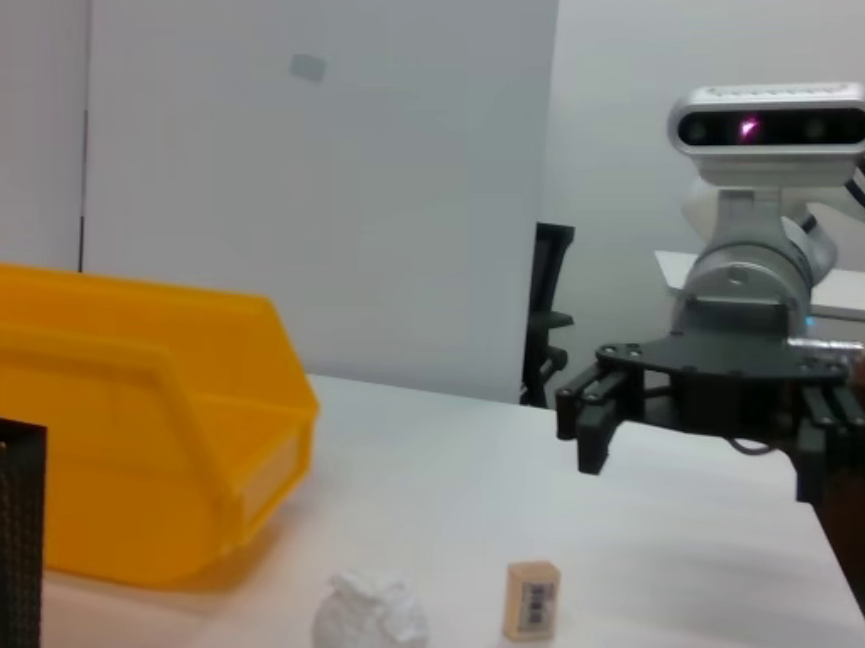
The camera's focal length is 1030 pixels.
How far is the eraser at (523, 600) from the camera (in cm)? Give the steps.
Physical size ≈ 2.3 cm
Edge pixels: (504, 599), (556, 604)
Apparent size = √((556 − 504)² + (604 − 599)²) = 52 px
Depth = focal length × physical size / apparent size = 1030 × 2.3 / 52 = 45.6 cm
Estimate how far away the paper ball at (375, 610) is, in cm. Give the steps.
Physical size ≈ 4.3 cm
Edge pixels: (317, 610), (422, 610)
Apparent size = 422 − 317 = 105 px
Depth = focal length × physical size / apparent size = 1030 × 4.3 / 105 = 42.2 cm
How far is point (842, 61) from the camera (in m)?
2.502
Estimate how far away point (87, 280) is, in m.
0.591
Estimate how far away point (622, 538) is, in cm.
57.9
